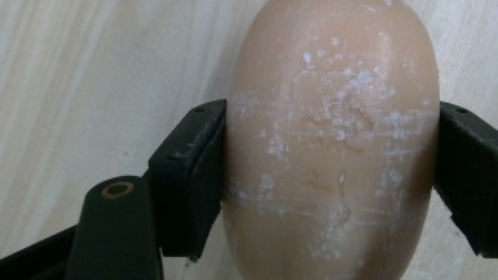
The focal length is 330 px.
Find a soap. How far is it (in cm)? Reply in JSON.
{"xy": [334, 97], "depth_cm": 7.3}
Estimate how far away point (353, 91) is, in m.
0.073
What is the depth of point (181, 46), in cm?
12.3
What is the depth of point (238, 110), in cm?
8.0
